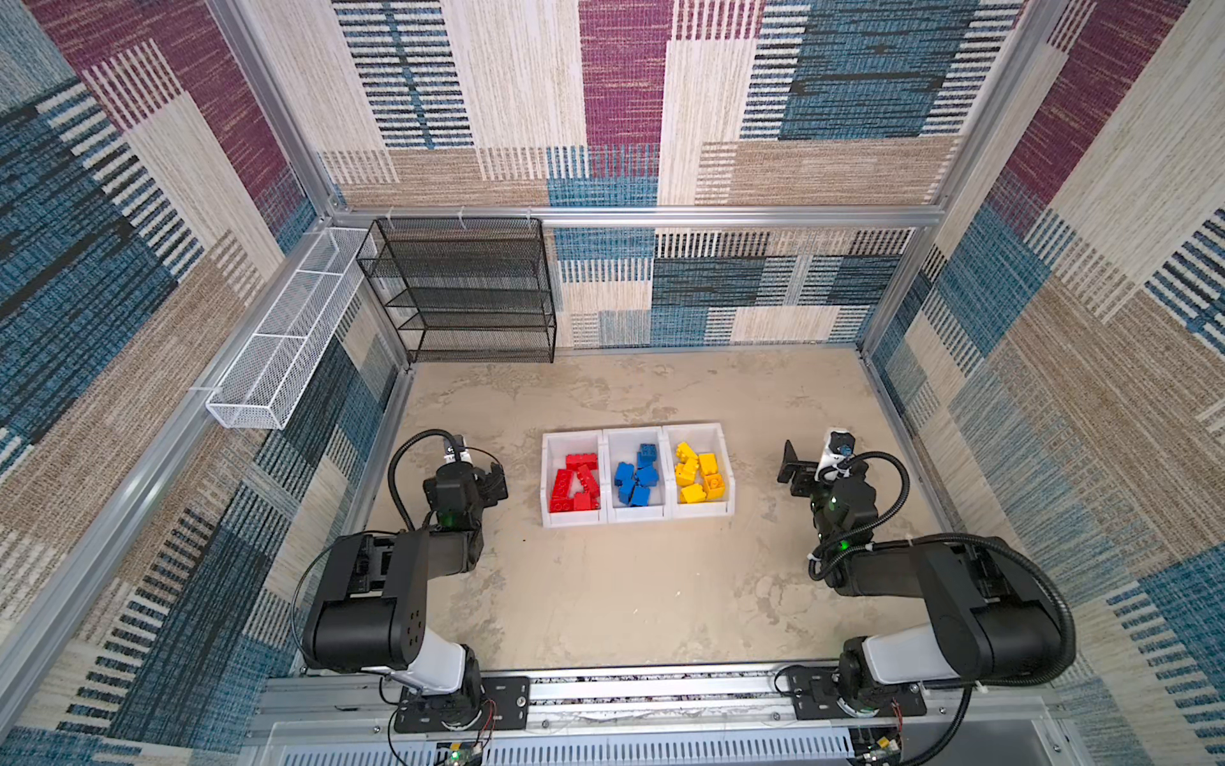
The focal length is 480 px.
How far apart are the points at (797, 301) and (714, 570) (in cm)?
66.8
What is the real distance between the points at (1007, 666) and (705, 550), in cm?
50.1
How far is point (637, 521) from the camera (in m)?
0.918
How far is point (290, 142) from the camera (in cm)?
82.2
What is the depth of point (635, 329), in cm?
121.8
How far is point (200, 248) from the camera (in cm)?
66.3
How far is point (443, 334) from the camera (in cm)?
120.6
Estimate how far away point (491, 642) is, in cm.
81.0
